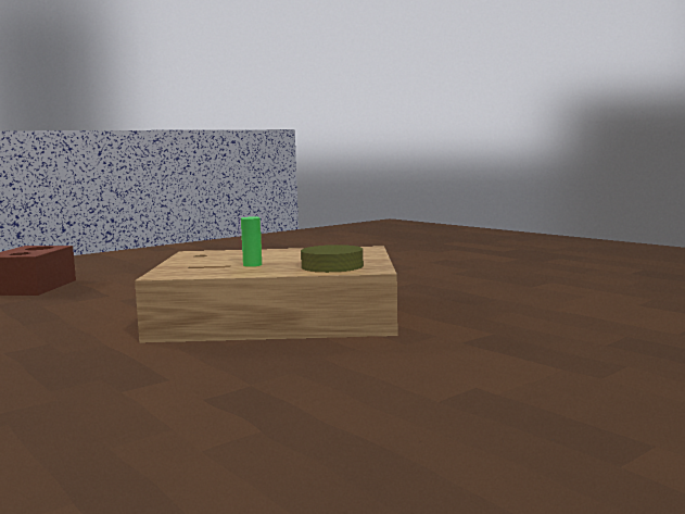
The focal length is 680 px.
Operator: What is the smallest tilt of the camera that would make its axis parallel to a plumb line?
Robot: 81 deg.
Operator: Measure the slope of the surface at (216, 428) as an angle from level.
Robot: 0 deg.
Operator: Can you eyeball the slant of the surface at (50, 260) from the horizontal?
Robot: 90 deg.
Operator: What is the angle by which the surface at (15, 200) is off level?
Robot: 90 deg.
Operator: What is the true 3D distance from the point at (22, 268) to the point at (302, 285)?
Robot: 33 centimetres.
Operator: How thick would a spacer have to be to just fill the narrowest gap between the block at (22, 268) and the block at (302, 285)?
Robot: 15 centimetres.
